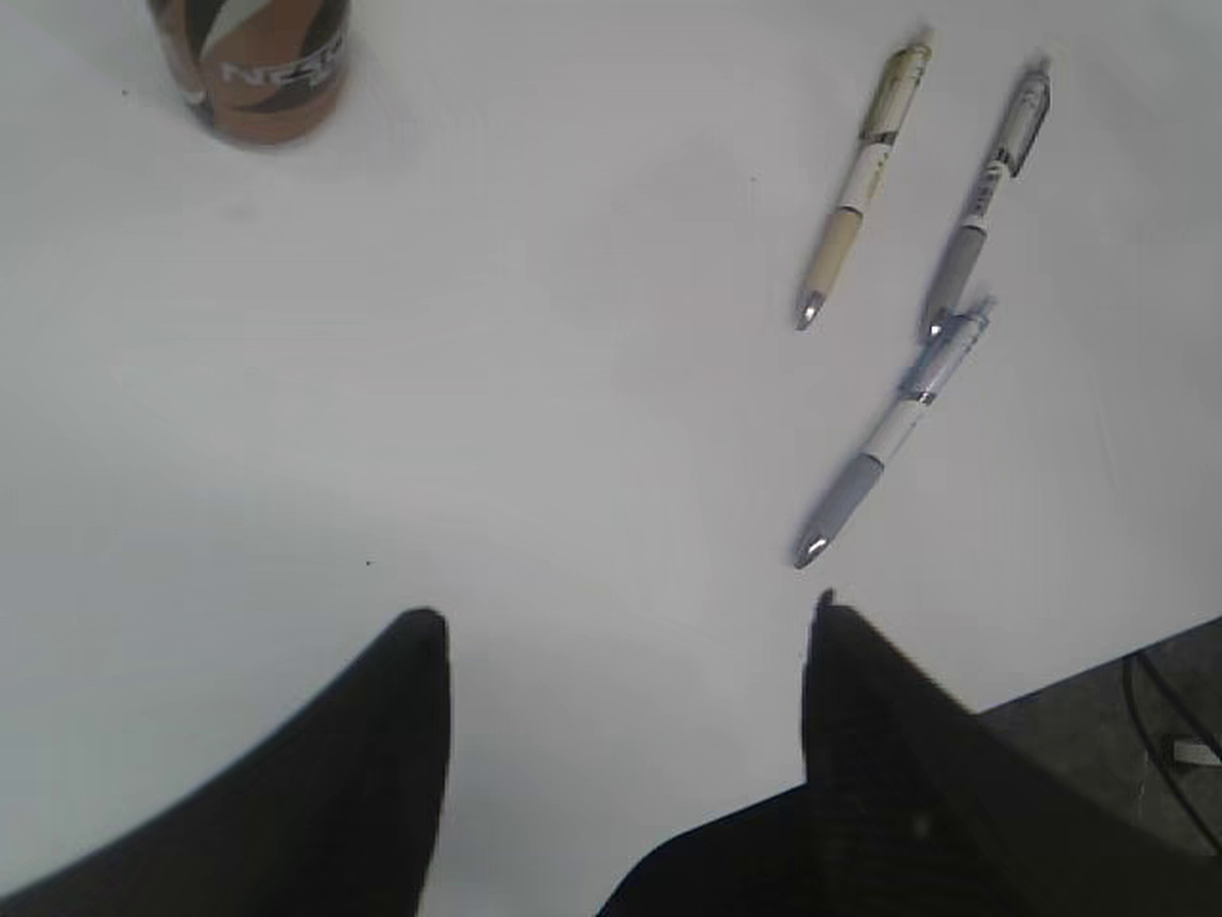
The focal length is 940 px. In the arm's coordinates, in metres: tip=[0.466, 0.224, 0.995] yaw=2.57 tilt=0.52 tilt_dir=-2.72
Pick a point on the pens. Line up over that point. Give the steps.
Pens: pixel (894, 432)
Going straight down, the gripper lands at: (426, 551)
Error right in the image: about 0.196 m
Error up in the image: about 0.047 m
Image right, in the arm's axes = (cos(yaw), sin(yaw)) = (cos(2.57), sin(2.57)) = (-0.841, 0.541)
Image up, in the arm's axes = (-sin(yaw), cos(yaw)) = (-0.541, -0.841)
Move = error right * image right + error up * image up = 0.196 * (-0.841, 0.541) + 0.047 * (-0.541, -0.841) = (-0.190, 0.067) m
New position = tip + move = (0.466, 0.224) + (-0.190, 0.067) = (0.276, 0.291) m
Distance to move = sqrt((-0.190)^2 + 0.067^2) = 0.201 m
Lined up before the move (within 0.02 m)? 0.201 >= 0.02, so no
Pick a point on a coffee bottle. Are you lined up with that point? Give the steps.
Coffee bottle: pixel (256, 69)
Going straight down, the gripper lands at: (426, 551)
Error right in the image: about -0.058 m
Error up in the image: about 0.144 m
Image right, in the arm's axes = (cos(yaw), sin(yaw)) = (cos(2.57), sin(2.57)) = (-0.841, 0.541)
Image up, in the arm's axes = (-sin(yaw), cos(yaw)) = (-0.541, -0.841)
Move = error right * image right + error up * image up = -0.058 * (-0.841, 0.541) + 0.144 * (-0.541, -0.841) = (-0.029, -0.152) m
New position = tip + move = (0.466, 0.224) + (-0.029, -0.152) = (0.437, 0.072) m
Distance to move = sqrt((-0.029)^2 + (-0.152)^2) = 0.155 m
Lined up (within 0.02 m)? 0.155 >= 0.02, so no
